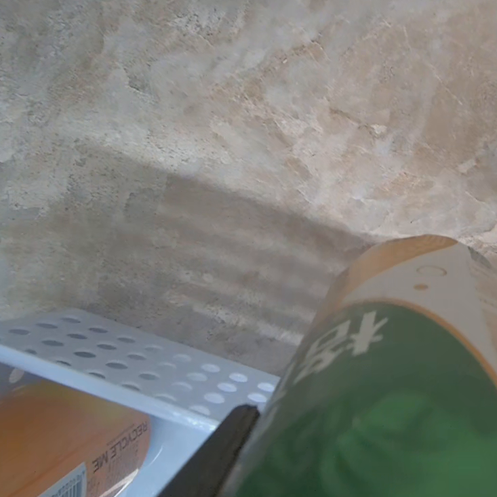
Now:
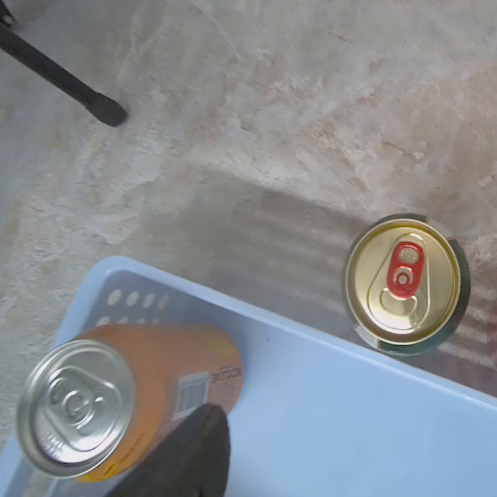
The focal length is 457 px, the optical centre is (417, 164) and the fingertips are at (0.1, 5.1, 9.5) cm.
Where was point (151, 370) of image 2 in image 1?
out of view
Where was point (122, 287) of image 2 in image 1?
out of view
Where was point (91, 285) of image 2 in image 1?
out of view
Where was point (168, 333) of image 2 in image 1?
[12, 424]
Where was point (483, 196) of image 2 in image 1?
[463, 185]
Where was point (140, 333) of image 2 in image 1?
out of view
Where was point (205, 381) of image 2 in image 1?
[78, 481]
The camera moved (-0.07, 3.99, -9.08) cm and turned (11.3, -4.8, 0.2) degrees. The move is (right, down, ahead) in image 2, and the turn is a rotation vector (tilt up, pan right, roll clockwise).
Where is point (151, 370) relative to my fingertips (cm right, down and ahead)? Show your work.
Same point in image 1: out of view, so can't triangulate
Estimated depth ≈ 22.2 cm
Right of the camera ≈ -12.9 cm
Down from the camera ≈ 9.3 cm
Offset = (right, down, depth) - fingertips = (-12.9, 9.3, 22.2) - (0.1, 5.1, 9.5) = (-13.0, 4.2, 12.7) cm
Between the fingers? no
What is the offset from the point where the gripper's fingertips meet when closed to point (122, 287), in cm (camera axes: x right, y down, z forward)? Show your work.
Same point in image 1: out of view, so can't triangulate
Estimated depth ≈ 27.5 cm
Right of the camera ≈ -17.7 cm
Down from the camera ≈ 6.9 cm
Offset = (right, down, depth) - fingertips = (-17.7, 6.9, 27.5) - (0.1, 5.1, 9.5) = (-17.8, 1.8, 18.0) cm
Between the fingers? no
